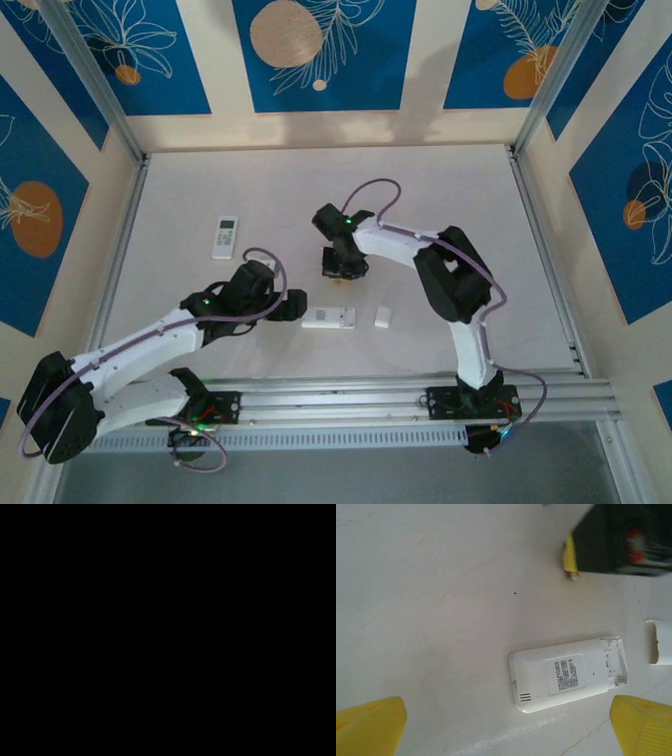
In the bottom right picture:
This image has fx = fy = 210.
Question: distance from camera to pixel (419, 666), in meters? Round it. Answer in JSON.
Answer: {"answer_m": 0.16}

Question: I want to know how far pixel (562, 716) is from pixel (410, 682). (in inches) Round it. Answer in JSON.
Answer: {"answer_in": 6}

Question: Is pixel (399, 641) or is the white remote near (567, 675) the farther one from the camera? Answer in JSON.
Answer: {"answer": "white remote near (567, 675)"}

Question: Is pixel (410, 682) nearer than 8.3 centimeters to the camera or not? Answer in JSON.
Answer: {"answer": false}

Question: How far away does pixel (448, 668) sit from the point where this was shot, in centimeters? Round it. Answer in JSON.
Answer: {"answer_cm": 17}

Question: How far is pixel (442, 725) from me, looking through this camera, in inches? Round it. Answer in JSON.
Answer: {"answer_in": 6}

